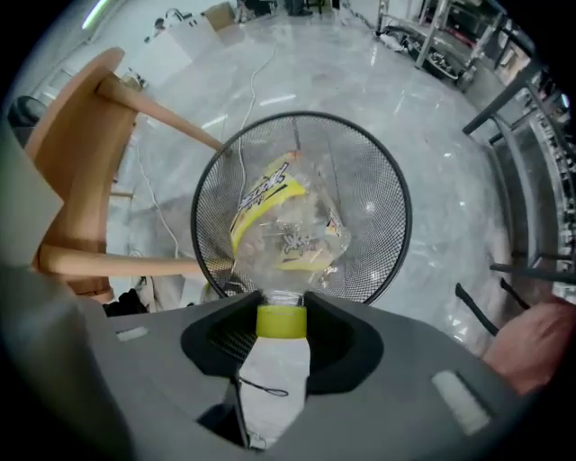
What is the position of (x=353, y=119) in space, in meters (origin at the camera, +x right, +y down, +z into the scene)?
(0.234, -0.377, 0.378)

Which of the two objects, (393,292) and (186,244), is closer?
(393,292)

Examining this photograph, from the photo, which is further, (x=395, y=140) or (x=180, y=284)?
(x=180, y=284)

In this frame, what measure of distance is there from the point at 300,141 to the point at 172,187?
24.13 inches

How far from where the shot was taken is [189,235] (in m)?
0.485

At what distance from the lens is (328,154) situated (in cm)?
40.9

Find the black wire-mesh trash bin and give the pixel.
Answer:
(382, 185)

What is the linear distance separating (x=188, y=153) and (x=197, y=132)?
11.66 inches

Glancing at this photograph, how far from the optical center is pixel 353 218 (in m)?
0.383

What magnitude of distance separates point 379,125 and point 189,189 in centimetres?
78.5

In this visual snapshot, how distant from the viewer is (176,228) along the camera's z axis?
501 mm

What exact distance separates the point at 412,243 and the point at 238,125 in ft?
2.551

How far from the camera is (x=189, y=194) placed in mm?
500

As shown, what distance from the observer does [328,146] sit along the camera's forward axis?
0.408 metres

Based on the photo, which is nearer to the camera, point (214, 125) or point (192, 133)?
point (192, 133)

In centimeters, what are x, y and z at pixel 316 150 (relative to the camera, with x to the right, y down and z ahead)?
(9.9, -25.2, 41.7)

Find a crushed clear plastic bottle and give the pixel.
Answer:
(286, 225)

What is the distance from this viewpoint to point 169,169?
0.541m

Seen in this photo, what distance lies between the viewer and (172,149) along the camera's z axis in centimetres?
55.3
